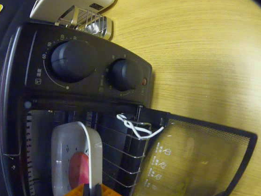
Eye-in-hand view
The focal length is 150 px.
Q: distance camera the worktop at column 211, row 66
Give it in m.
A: 0.191 m or so.
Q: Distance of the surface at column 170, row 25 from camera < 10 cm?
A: No
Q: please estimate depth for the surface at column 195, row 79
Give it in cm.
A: Depth: 20.0 cm.
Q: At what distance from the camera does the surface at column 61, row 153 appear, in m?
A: 0.163 m.
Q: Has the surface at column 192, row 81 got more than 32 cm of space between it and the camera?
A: No
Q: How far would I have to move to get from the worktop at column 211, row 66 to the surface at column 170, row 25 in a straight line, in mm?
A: 111 mm or so.
